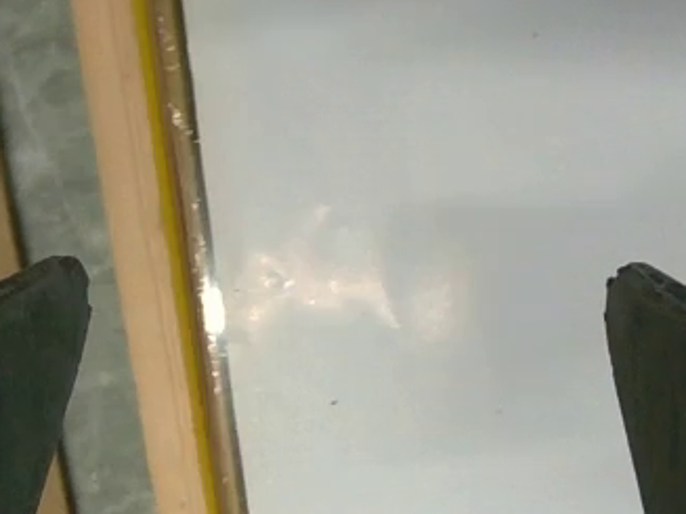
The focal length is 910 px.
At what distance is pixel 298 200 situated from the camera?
24.1 centimetres

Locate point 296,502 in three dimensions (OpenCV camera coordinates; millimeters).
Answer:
(-13, 72, 280)

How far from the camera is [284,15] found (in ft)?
0.729

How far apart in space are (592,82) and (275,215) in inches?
3.50

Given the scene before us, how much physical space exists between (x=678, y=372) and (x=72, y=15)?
17.2cm

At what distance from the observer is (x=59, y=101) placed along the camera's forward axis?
0.785 ft

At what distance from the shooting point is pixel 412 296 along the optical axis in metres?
0.248

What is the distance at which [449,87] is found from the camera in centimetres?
22.3

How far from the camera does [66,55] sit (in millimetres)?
234

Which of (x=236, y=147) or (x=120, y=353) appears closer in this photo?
(x=236, y=147)

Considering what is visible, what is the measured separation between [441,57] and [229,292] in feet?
0.288

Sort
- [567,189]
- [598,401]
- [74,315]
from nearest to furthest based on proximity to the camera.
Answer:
[74,315]
[567,189]
[598,401]

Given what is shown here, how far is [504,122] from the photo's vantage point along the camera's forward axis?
22.5 cm

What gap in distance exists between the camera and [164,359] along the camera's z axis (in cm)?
25.2

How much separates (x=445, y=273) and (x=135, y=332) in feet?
0.277

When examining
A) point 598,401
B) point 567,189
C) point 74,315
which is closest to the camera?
point 74,315

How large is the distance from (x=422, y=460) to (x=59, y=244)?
11.9 centimetres

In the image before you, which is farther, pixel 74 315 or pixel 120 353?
pixel 120 353

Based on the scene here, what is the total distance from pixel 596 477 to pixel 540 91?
0.372 ft

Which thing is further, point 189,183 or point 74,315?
point 189,183

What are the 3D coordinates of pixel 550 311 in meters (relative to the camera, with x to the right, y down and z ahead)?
(0.056, 0.014, 0.244)

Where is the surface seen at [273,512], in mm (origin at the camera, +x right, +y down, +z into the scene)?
(-21, 76, 283)

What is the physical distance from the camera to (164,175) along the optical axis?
235 mm
